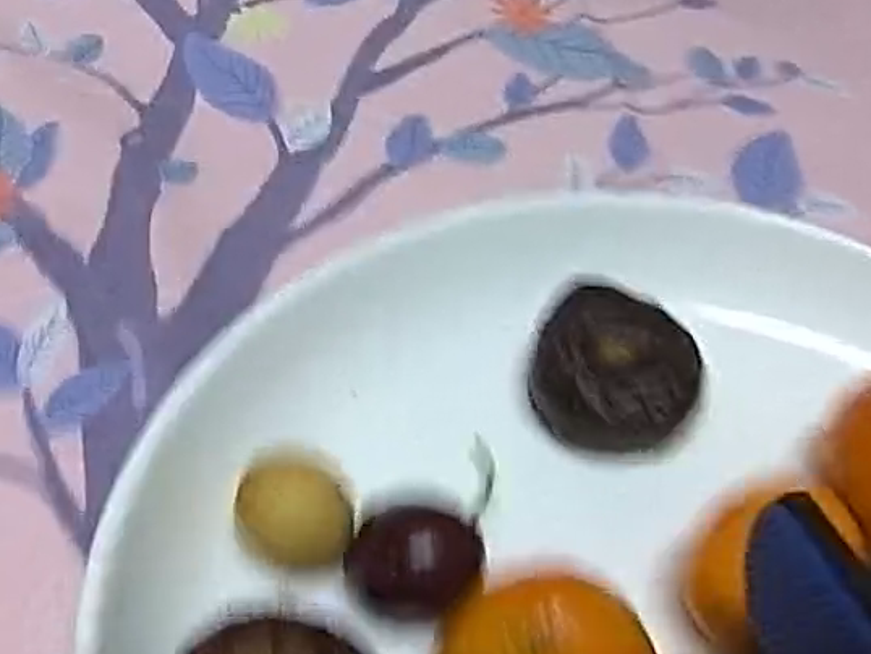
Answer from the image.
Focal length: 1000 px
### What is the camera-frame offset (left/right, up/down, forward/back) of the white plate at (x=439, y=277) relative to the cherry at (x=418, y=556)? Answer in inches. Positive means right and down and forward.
(0.4, -2.0, 2.6)

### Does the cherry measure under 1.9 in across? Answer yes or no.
Yes.

